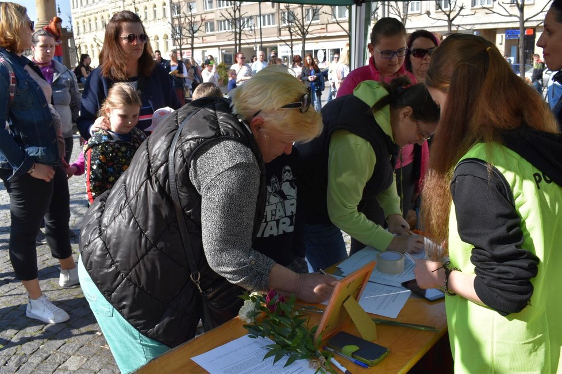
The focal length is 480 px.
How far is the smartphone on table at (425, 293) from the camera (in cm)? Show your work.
Edge pixels: (403, 282), (442, 299)
Real size ≈ 16.3 cm
Apparent size = sqrt((442 - 403)^2 + (299 - 282)^2) = 43 px
Distance from the camera = focal length * real size / apparent size = 480 * 16.3 / 43 = 182.0 cm
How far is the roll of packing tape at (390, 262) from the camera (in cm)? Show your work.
Edge pixels: (376, 263), (404, 263)
Real size ≈ 11.9 cm
Apparent size = 404 - 376 = 28 px
Distance from the camera = focal length * real size / apparent size = 480 * 11.9 / 28 = 204.0 cm
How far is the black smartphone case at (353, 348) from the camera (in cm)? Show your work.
Edge pixels: (328, 339), (382, 359)
Real size ≈ 17.4 cm
Apparent size = sqrt((382 - 328)^2 + (359 - 339)^2) = 58 px
Distance from the camera = focal length * real size / apparent size = 480 * 17.4 / 58 = 144.0 cm
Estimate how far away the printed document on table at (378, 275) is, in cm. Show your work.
Edge pixels: (336, 266), (414, 273)
Real size ≈ 33.7 cm
Apparent size = sqrt((414 - 336)^2 + (273 - 266)^2) = 78 px
Distance from the camera = focal length * real size / apparent size = 480 * 33.7 / 78 = 207.4 cm
